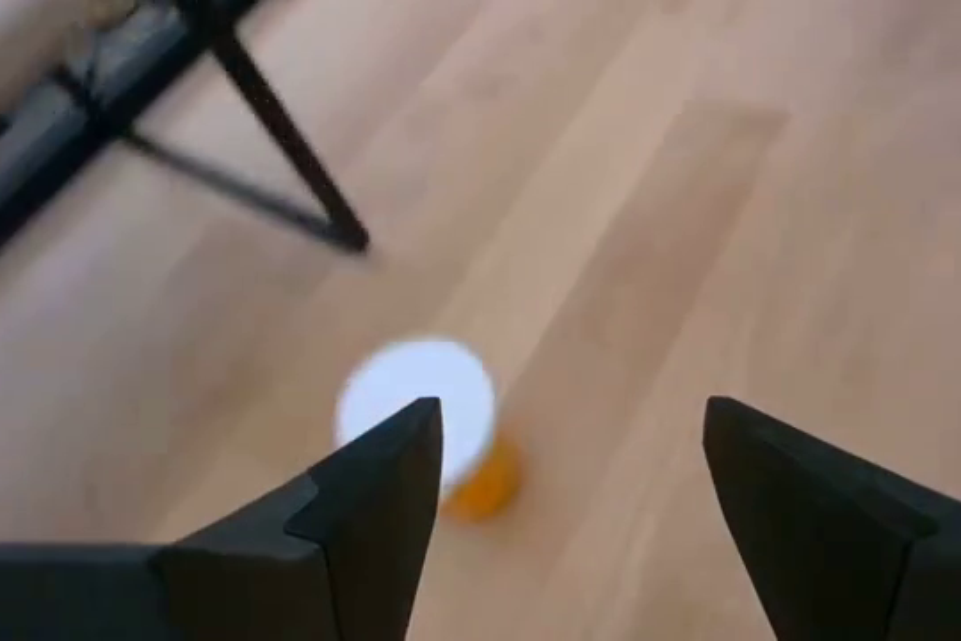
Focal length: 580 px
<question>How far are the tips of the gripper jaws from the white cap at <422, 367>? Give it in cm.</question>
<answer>6.5 cm</answer>
